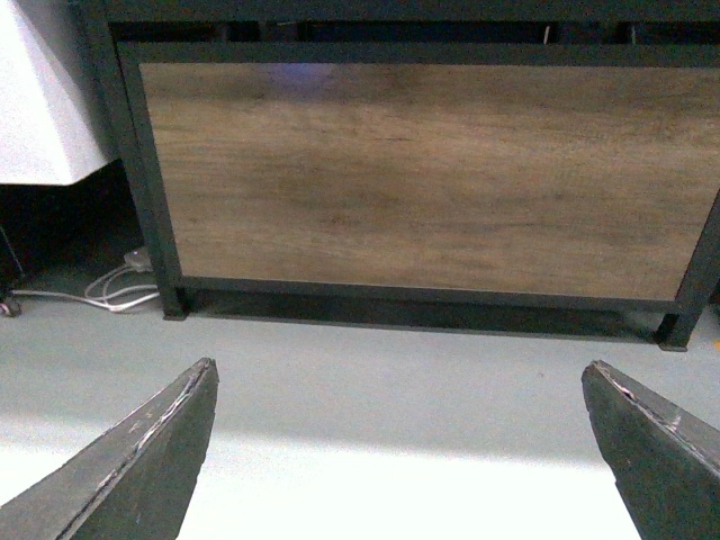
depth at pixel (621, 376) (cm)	9.0
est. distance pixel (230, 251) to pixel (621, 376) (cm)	83.8
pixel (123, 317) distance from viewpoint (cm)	99.0
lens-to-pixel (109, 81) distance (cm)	72.4
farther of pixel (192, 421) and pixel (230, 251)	pixel (230, 251)
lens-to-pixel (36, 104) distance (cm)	72.7
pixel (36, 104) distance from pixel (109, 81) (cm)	12.7
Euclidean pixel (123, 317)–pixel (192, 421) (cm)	103.2
